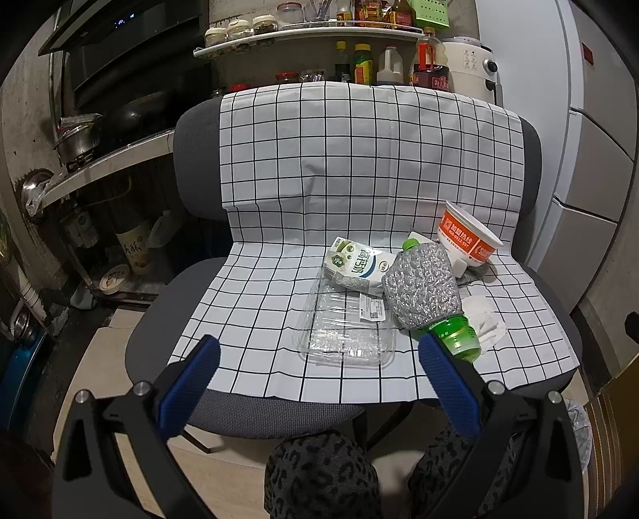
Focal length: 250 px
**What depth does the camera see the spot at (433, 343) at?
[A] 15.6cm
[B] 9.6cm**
B

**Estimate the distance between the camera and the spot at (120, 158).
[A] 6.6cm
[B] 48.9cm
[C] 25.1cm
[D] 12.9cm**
B

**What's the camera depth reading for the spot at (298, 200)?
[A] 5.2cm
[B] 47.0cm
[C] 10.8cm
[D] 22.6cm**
B

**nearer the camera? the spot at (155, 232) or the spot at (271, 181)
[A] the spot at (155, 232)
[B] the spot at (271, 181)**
B

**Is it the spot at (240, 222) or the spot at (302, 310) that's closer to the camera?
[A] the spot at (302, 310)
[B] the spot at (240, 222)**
A

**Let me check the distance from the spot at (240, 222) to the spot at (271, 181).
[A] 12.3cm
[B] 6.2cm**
A

